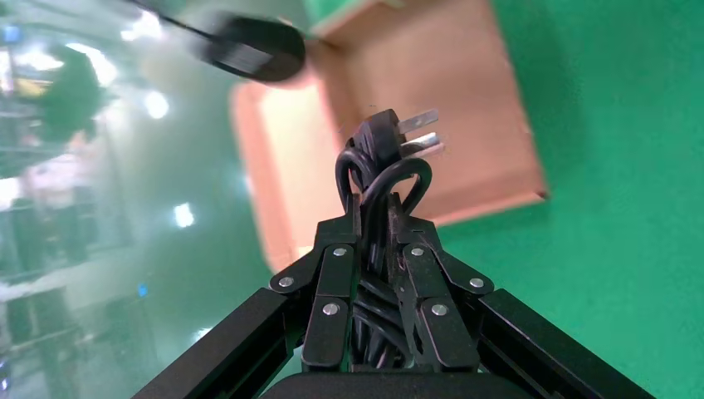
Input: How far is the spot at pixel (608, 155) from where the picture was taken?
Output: 29.3 cm
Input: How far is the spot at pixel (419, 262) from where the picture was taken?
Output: 11.7 cm
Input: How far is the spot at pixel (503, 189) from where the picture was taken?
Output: 33.6 cm
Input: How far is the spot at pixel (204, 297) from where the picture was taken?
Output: 62.9 cm
